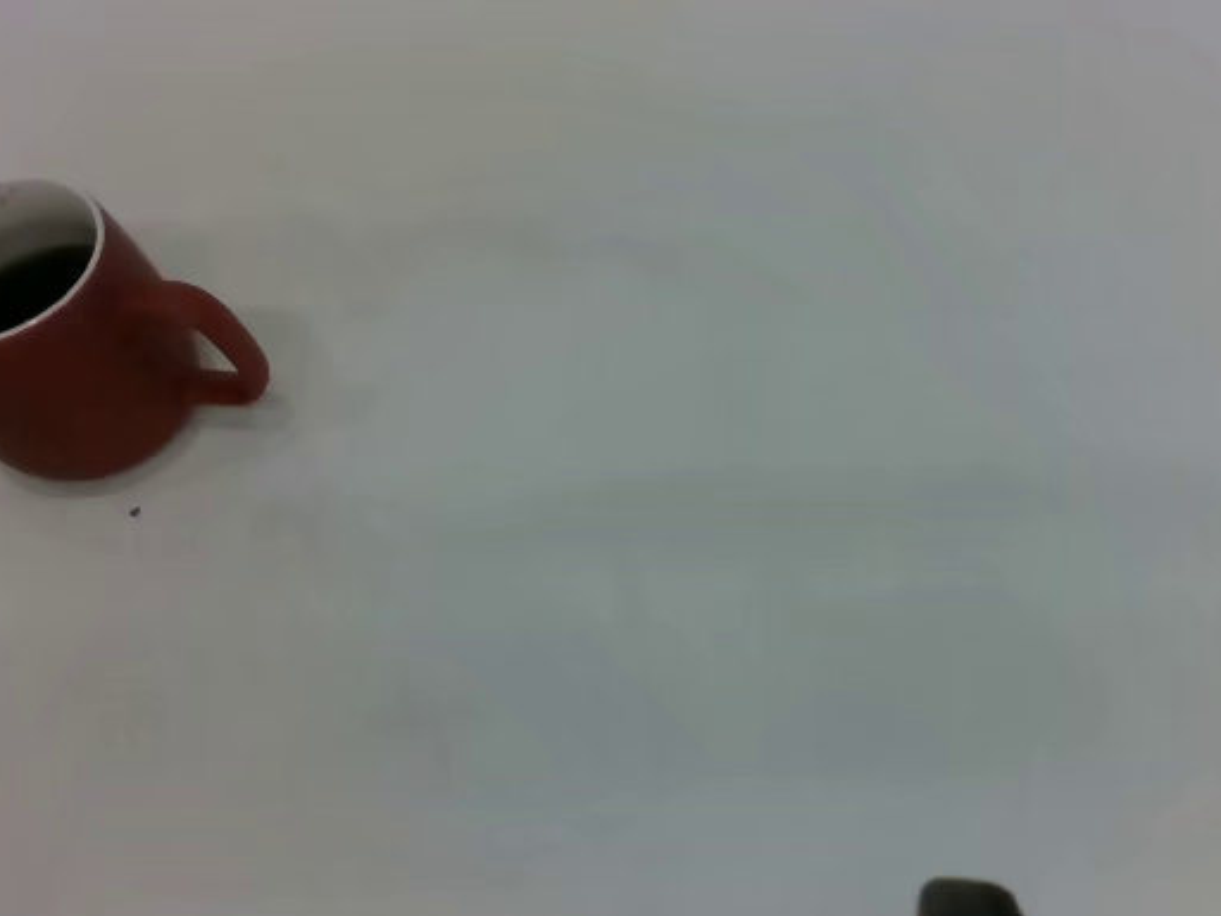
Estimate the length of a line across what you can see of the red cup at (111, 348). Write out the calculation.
True size ≈ 10.2 cm
Edges: (111, 215), (111, 474)
Size in the image = 474 - 215 = 259 px
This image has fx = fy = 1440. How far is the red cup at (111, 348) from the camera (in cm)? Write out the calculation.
Depth = focal length · true size / size in the image = 1440 · 10.2 / 259 = 56.7 cm
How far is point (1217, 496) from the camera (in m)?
0.550
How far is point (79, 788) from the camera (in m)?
0.513
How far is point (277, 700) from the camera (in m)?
0.527
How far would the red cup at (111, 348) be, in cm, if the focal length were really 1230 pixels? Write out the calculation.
Depth = focal length · true size / size in the image = 1230 · 10.2 / 259 = 48.4 cm
